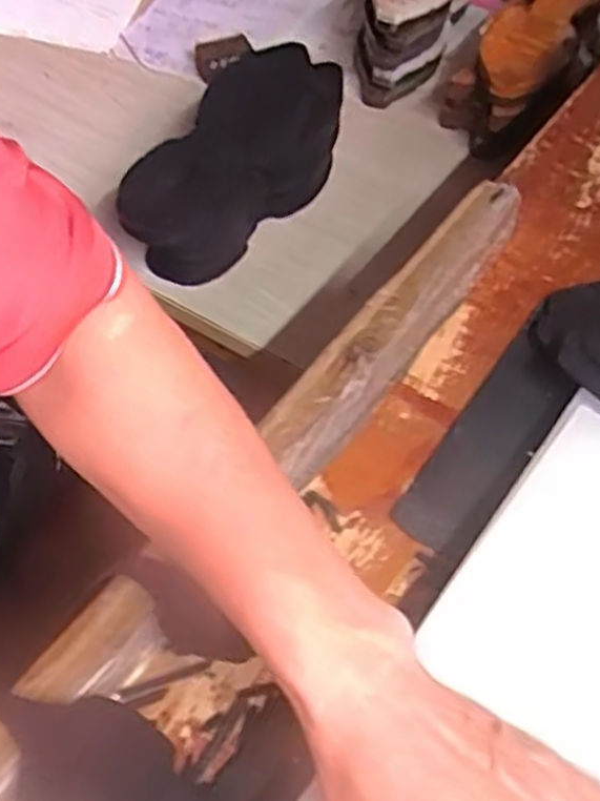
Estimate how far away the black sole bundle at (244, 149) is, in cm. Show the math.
Endpoints: (337, 63), (149, 270)
Physical size ~ 28.8 cm
Size in pixels = sqrt((337 - 149)**2 + (270 - 63)**2) = 280 px
Focal length ~ 800 px
Depth = focal length * physical size / size in pixels = 800 * 28.8 / 280 = 82.3 cm
